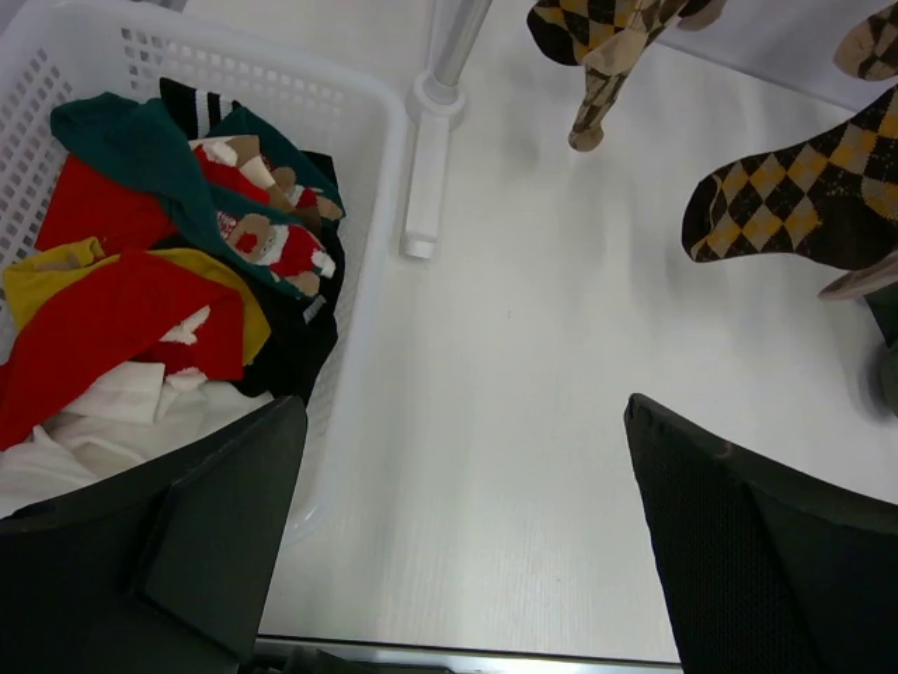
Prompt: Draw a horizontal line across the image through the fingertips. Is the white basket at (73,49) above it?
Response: Yes.

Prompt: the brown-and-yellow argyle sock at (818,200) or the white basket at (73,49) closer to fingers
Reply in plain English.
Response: The brown-and-yellow argyle sock is closer.

